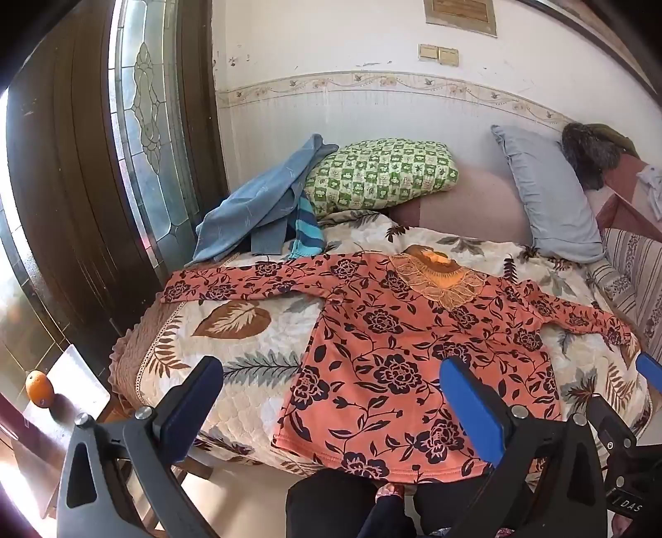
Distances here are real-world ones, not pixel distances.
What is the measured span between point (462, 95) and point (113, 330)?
1.644m

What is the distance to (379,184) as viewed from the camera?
72.7 cm

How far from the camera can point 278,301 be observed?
1.730 feet

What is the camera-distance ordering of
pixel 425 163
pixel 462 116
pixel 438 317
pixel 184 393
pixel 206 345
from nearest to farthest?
pixel 184 393 → pixel 206 345 → pixel 438 317 → pixel 425 163 → pixel 462 116

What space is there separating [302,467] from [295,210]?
64.8cm

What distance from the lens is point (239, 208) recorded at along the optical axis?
64.2cm

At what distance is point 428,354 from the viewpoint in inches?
15.34

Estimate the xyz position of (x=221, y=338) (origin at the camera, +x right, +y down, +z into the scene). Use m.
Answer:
(-0.203, 0.099, 0.438)

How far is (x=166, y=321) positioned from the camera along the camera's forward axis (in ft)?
1.548

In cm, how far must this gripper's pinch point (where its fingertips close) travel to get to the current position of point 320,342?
28.2

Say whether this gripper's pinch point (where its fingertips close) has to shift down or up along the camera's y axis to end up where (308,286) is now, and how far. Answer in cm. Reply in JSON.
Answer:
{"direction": "up", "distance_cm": 3.2}

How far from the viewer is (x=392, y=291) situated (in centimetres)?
54.3

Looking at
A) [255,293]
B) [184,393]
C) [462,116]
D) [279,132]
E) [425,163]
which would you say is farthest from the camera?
[279,132]

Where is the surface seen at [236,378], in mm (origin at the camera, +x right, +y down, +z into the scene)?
(-154, 153, 377)

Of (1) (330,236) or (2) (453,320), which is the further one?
(1) (330,236)

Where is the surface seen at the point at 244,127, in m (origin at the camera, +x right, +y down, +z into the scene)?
(-0.440, -0.810, 1.068)

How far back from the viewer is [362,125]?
0.952 m

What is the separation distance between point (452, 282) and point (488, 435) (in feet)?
1.846

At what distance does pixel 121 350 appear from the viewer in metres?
0.423

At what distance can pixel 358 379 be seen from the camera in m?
0.367

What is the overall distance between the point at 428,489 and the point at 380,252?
22.67 inches

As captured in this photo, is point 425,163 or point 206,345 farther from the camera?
point 425,163

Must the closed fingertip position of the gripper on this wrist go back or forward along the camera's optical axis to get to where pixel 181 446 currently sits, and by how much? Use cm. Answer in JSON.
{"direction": "back", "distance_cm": 6.7}

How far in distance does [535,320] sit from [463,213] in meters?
0.466

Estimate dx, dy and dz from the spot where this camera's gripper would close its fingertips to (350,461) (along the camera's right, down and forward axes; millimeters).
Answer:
(29, 208, 159)

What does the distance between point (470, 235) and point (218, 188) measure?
3.879 ft

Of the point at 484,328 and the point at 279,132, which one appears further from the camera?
the point at 279,132
